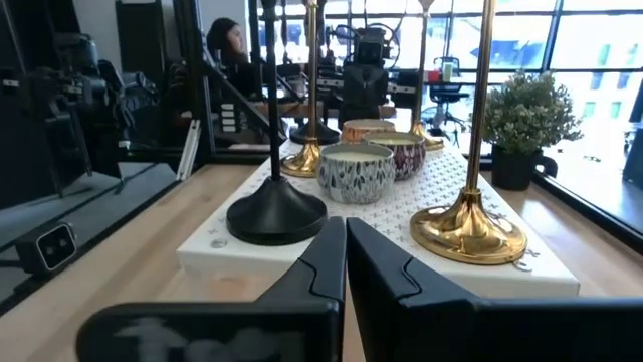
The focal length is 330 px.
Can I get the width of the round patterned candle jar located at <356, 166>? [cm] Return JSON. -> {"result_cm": 5.6}
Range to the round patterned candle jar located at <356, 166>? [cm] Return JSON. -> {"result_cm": 22.6}
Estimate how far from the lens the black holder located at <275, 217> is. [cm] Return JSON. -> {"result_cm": 19.4}
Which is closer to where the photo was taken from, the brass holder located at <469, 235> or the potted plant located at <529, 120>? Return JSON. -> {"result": "brass holder"}
